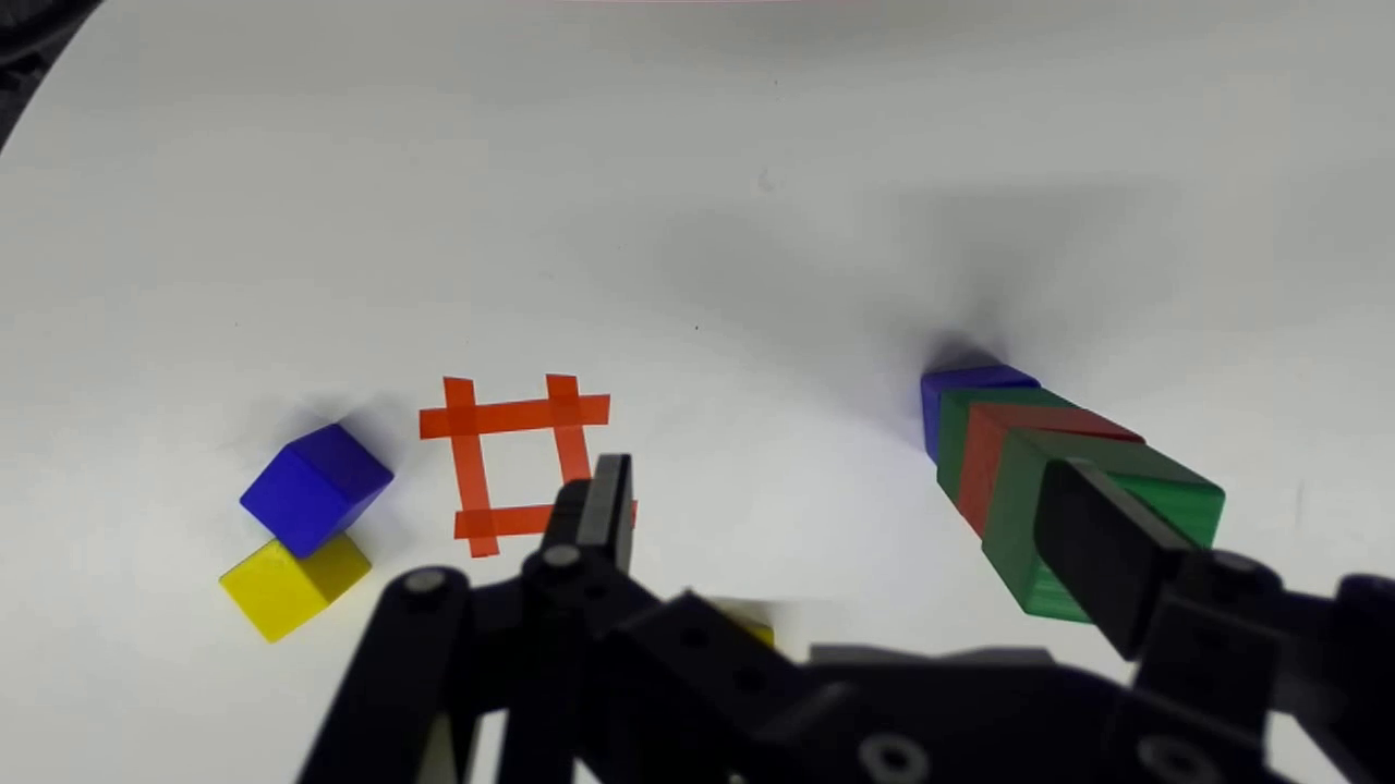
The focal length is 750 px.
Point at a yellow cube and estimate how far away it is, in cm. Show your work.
Position in the image: (281, 599)
Edges: (271, 541), (323, 610)
Apparent span = √((323 − 271)² + (610 − 541)²) = 86 px
Physical span ≈ 4.9 cm
Depth = focal length × physical span / apparent span = 750 × 4.9 / 86 = 42.7 cm
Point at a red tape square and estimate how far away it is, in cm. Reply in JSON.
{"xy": [470, 469], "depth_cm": 45.7}
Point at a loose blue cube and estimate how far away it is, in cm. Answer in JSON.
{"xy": [312, 495], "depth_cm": 41.6}
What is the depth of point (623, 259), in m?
0.423
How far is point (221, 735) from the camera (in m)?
0.514
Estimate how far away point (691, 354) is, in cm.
43.0
